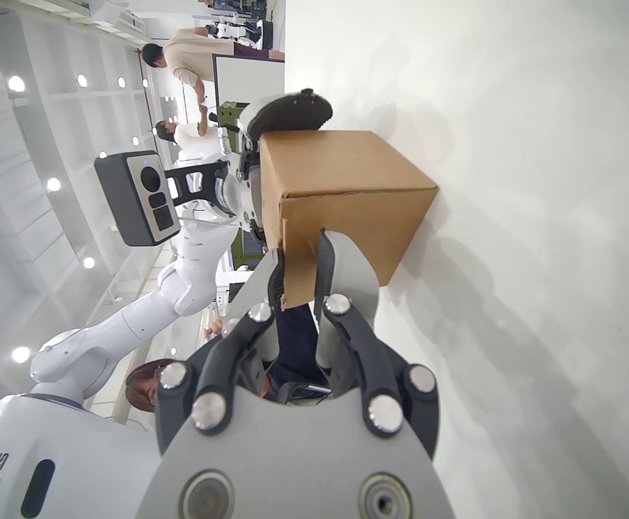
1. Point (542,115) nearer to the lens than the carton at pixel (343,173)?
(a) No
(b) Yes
(b)
